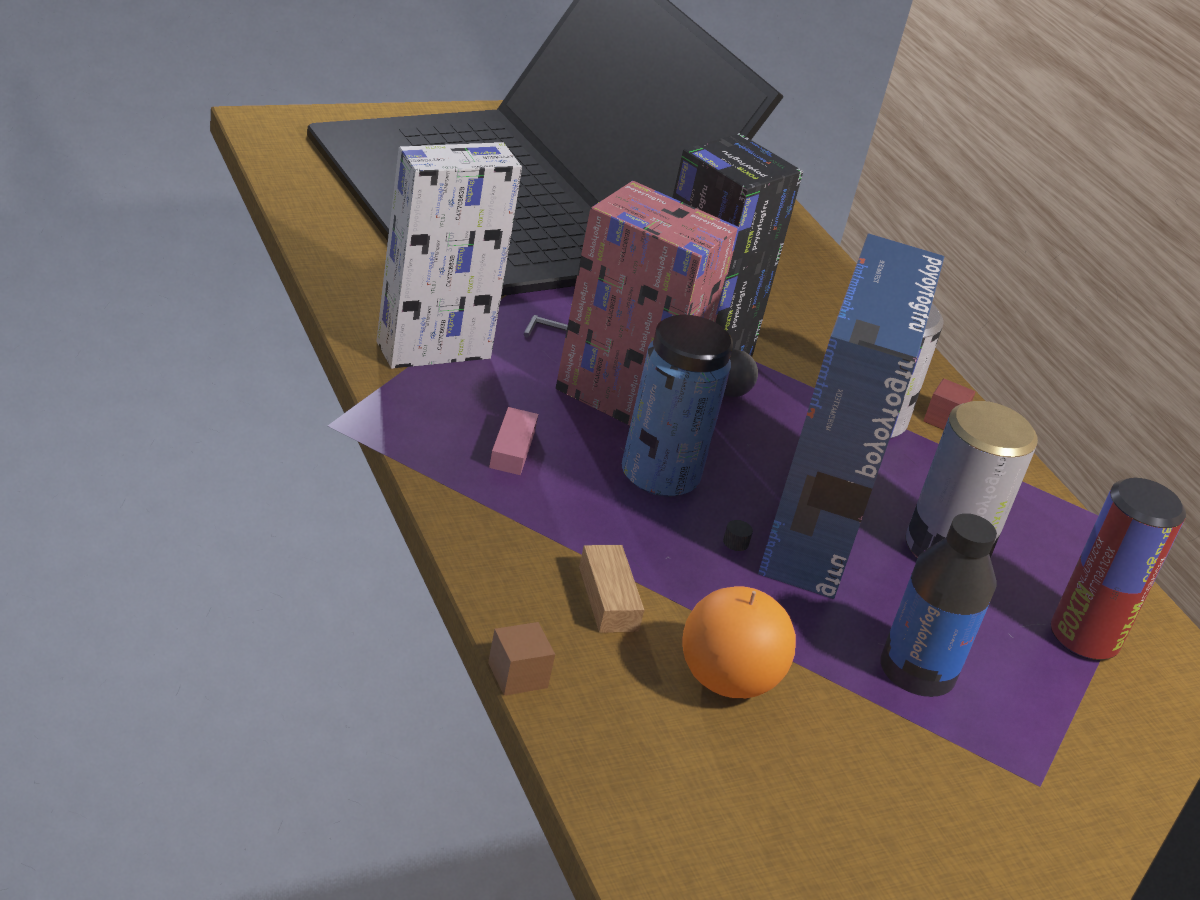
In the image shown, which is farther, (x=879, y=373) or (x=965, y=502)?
(x=965, y=502)

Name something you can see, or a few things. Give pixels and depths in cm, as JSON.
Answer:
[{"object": "block", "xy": [521, 658], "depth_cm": 107.3}, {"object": "box", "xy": [851, 414], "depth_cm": 113.4}]

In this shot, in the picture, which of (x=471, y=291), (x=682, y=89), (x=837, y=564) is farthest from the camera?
(x=682, y=89)

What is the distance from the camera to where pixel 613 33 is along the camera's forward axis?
165.6cm

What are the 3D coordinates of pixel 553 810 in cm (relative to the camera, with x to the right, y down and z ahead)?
(-2.8, 21.9, 101.9)

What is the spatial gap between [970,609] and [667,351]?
28.4 cm

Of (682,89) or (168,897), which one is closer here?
(682,89)

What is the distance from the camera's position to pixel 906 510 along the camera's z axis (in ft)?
4.352

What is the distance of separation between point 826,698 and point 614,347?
13.47 inches

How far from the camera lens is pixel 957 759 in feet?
3.652

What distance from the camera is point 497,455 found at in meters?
1.268

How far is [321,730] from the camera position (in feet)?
7.040

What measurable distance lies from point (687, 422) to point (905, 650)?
23.3cm

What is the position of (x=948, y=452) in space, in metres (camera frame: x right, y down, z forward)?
(0.254, 0.002, 1.222)

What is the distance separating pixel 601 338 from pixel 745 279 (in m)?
0.140

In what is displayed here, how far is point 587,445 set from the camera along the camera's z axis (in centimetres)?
132.1

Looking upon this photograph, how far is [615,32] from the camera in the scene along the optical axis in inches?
65.14

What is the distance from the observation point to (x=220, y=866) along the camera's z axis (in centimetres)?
195.1
